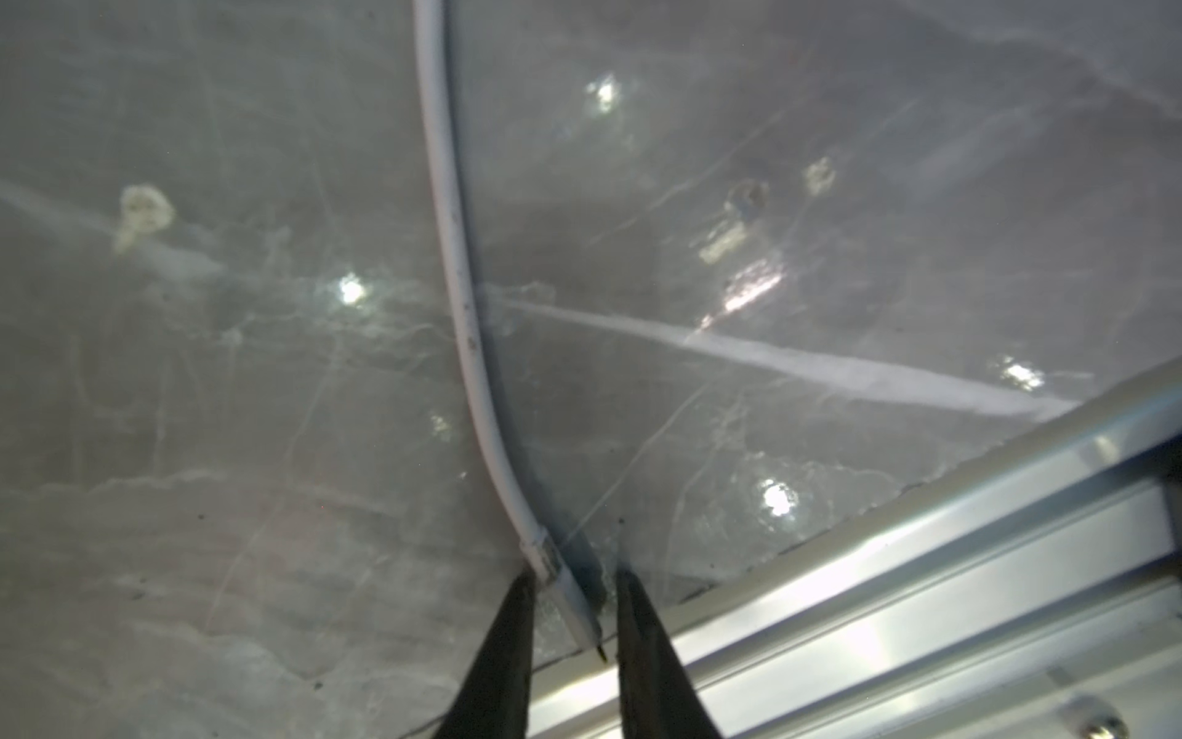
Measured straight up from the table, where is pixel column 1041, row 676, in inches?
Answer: Its height is 0.0 in.
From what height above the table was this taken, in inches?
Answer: It's 3.0 in up.
